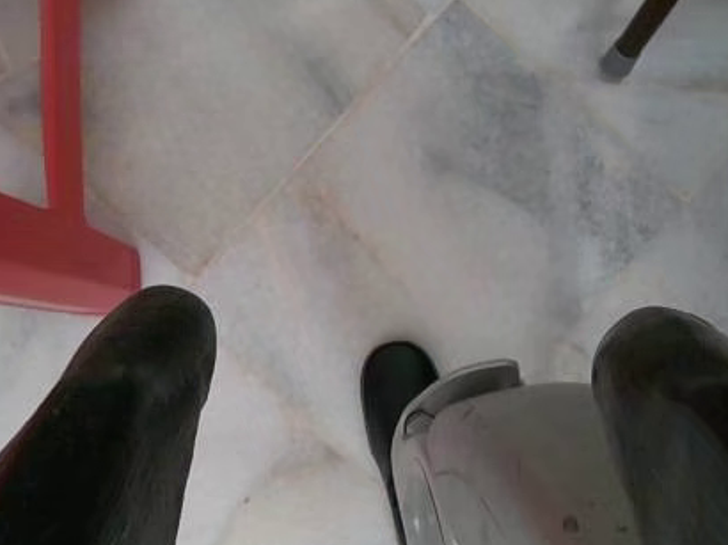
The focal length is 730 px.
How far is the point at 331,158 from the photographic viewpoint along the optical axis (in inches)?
25.09

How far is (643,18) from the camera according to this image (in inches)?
22.35

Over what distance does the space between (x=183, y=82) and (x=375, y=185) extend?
0.623ft

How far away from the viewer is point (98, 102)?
64.1cm

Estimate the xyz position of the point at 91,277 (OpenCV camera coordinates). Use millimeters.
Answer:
(-212, 5, 558)

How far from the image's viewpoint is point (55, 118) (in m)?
0.517

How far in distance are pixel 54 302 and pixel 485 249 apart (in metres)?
0.352

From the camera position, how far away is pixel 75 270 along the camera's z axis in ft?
1.752

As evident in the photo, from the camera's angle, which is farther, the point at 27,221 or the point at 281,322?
the point at 281,322

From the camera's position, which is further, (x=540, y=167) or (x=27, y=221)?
(x=540, y=167)

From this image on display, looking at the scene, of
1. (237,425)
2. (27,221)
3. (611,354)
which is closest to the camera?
(611,354)

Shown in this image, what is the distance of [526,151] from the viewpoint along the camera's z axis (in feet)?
2.087

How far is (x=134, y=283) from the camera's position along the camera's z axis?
625 mm

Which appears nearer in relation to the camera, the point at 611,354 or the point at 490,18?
the point at 611,354

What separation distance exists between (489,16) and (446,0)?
3.9 cm

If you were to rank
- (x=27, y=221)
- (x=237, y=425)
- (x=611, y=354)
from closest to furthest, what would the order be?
(x=611, y=354), (x=27, y=221), (x=237, y=425)

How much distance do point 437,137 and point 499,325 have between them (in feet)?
0.563

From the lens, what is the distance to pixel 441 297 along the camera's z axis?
0.633 meters

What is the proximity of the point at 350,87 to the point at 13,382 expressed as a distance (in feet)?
1.297

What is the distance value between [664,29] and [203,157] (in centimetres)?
41.4

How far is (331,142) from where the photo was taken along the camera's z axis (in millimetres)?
638

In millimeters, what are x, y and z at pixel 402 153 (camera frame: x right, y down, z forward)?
(32, -102, 637)

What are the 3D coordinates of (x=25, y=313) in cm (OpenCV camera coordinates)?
(-30.1, 3.7, 63.7)
